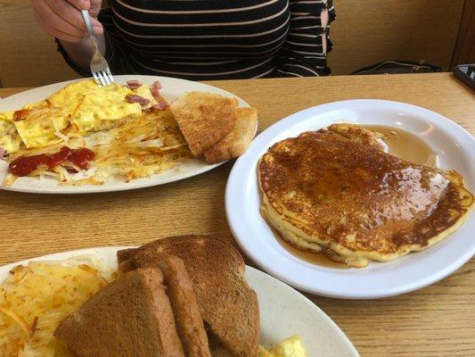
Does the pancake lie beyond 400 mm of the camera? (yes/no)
Yes.

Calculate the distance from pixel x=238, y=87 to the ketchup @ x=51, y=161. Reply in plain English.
The straight-line distance between pixel x=238, y=87 and the ketchup @ x=51, y=161 is 266 mm.

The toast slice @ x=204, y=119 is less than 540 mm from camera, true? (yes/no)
No.

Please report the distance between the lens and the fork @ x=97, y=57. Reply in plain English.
Looking through the camera, the fork @ x=97, y=57 is about 815 mm away.

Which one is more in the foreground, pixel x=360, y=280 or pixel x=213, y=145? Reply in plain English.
The nearer to the camera, of pixel x=360, y=280 and pixel x=213, y=145, is pixel x=360, y=280.

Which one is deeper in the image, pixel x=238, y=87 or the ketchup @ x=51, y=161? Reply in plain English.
Between the ketchup @ x=51, y=161 and pixel x=238, y=87, the one lying at greater depth is pixel x=238, y=87.

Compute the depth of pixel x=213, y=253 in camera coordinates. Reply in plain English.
Looking through the camera, pixel x=213, y=253 is about 538 mm away.

